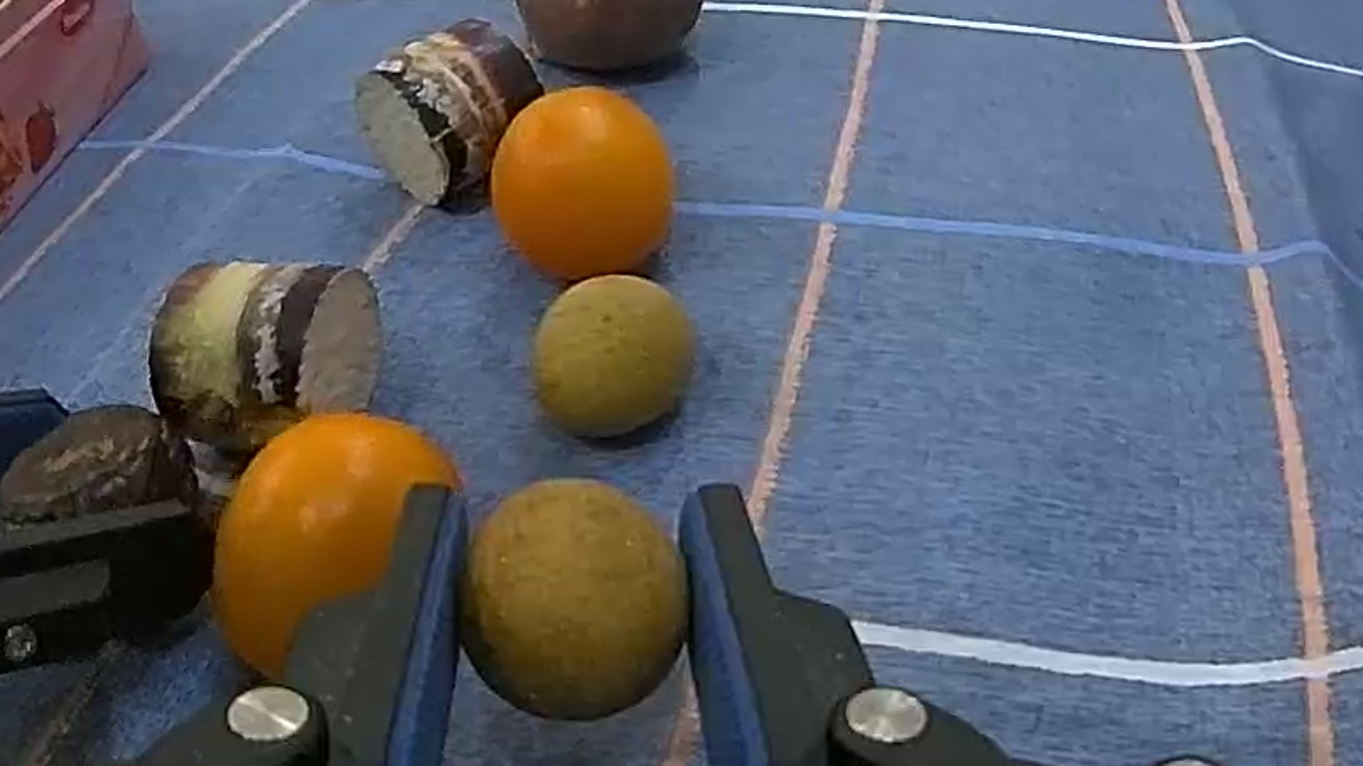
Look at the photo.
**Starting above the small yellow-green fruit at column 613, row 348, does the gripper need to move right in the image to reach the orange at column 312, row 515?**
no

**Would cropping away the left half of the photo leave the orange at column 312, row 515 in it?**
no

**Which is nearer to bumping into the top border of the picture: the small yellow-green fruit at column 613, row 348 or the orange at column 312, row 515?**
the small yellow-green fruit

